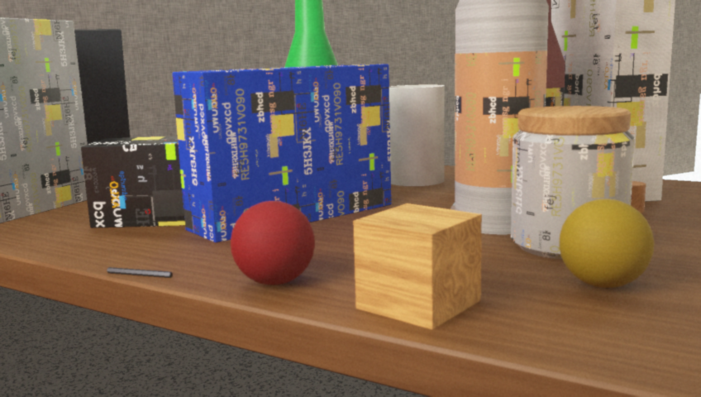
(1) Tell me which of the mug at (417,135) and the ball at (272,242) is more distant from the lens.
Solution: mug
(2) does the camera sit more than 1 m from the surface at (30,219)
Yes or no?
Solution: no
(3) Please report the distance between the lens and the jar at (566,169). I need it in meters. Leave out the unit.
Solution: 0.465
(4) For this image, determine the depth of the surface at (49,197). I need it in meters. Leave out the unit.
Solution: 0.702
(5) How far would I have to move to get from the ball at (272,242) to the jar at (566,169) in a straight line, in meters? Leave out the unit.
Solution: 0.212
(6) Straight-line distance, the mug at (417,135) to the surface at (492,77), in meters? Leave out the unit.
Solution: 0.232
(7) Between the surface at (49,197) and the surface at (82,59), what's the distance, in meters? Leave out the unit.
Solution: 0.206
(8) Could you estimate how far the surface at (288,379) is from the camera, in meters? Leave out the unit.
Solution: 2.091
